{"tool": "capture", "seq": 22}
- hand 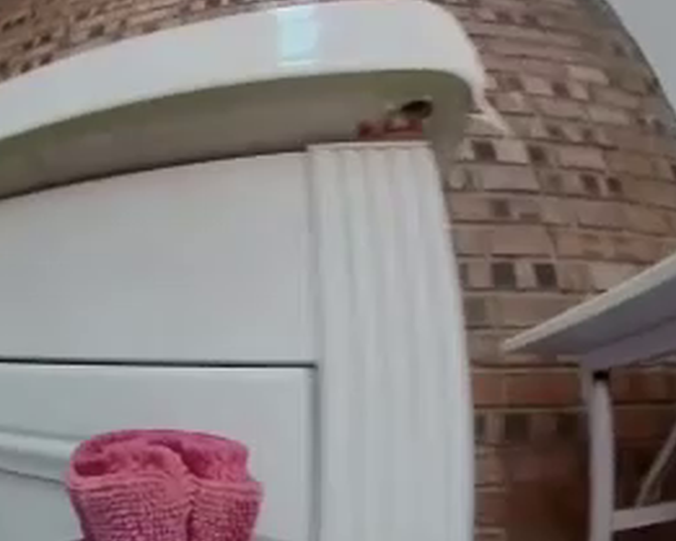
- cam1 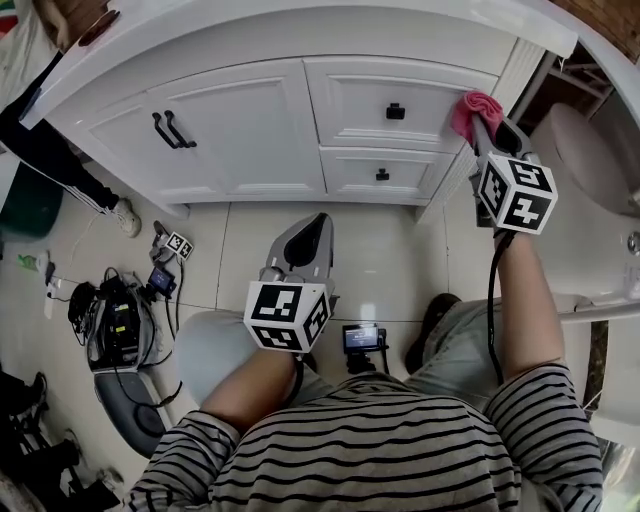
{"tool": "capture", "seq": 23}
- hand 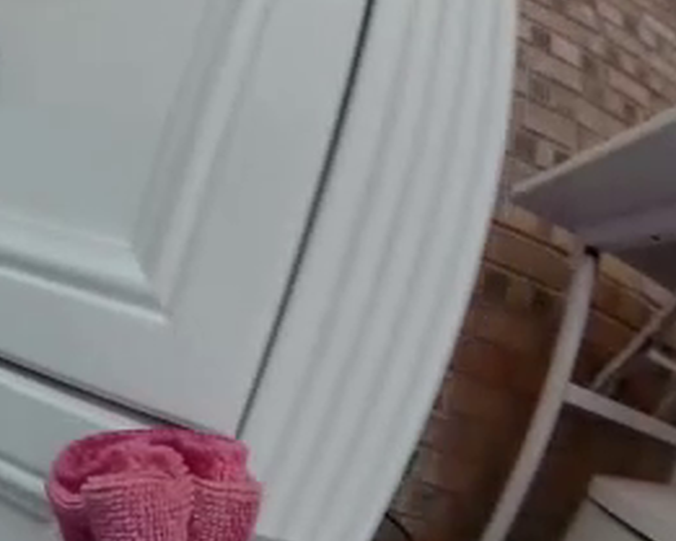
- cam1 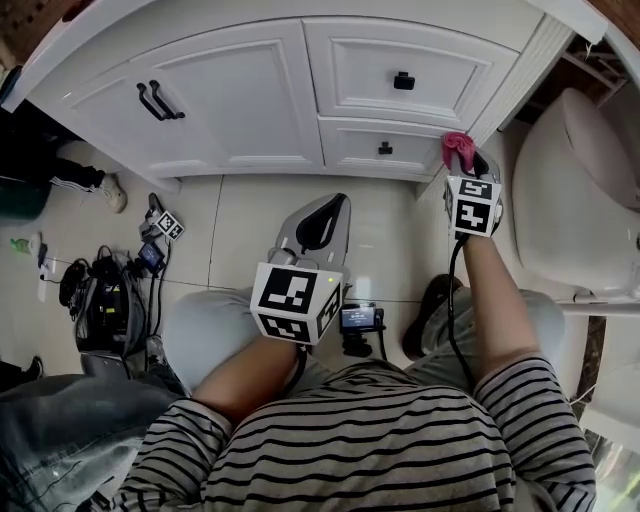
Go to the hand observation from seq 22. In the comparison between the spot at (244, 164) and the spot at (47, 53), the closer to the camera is the spot at (244, 164).
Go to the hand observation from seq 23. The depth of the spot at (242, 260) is 118 millimetres.
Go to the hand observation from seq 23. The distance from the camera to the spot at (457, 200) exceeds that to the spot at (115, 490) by 67 millimetres.
